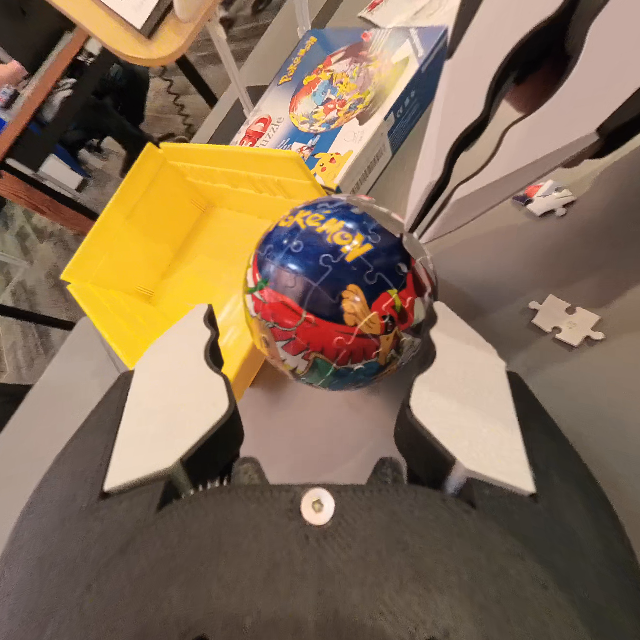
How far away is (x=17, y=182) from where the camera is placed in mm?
1799

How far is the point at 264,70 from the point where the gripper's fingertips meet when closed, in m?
0.586

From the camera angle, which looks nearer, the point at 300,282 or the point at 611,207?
the point at 300,282

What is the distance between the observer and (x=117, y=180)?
2623mm

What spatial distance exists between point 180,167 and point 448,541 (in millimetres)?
452

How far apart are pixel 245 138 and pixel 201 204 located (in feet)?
0.433

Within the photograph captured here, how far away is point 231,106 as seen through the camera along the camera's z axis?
51.2 centimetres

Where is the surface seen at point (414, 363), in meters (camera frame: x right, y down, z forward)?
(0.078, 0.036, 0.220)

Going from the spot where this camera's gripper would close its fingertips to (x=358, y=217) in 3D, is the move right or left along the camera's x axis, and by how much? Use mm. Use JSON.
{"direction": "right", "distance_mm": 20}

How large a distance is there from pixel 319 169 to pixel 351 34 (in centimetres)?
18.5

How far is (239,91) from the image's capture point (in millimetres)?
359

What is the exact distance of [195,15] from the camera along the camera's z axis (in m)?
0.252

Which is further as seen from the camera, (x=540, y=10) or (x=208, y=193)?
(x=208, y=193)

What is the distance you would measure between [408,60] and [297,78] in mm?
138

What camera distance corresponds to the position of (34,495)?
5.4cm

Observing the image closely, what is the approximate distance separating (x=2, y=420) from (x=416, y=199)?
1.104 metres

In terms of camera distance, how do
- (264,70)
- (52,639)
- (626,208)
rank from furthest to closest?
(264,70)
(626,208)
(52,639)

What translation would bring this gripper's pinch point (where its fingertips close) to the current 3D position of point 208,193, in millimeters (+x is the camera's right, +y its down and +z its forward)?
(-162, -173, 248)

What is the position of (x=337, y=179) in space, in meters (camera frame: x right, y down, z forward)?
(0.017, -0.134, 0.257)

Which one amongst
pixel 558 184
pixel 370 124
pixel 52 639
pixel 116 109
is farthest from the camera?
pixel 116 109

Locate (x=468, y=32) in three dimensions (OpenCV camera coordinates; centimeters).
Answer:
(5.5, -10.5, 9.8)

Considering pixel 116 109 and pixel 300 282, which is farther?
pixel 116 109

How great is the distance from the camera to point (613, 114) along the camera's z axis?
86mm

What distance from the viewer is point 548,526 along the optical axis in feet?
0.163

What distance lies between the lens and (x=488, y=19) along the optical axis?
3.74 inches

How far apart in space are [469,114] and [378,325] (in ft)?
0.300

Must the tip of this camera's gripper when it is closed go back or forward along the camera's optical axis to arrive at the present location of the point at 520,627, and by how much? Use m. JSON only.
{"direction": "back", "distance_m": 0.106}
